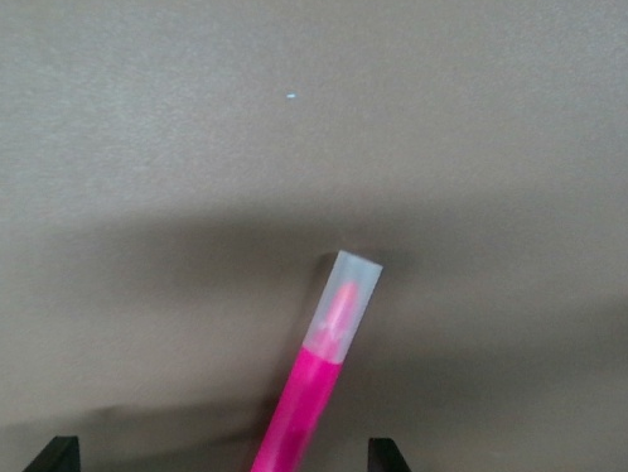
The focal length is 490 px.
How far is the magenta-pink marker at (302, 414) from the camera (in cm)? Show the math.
Actual size ≈ 1.5 cm
Endpoints: (276, 404), (317, 421)
Size in the image = √((317 − 276)² + (421 − 404)²) = 44 px
Distance from the camera = focal length × actual size ÷ size in the image = 490 × 1.5 ÷ 44 = 16.7 cm
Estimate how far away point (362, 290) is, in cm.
16.3
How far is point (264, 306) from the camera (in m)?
0.17
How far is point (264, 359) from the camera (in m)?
0.17
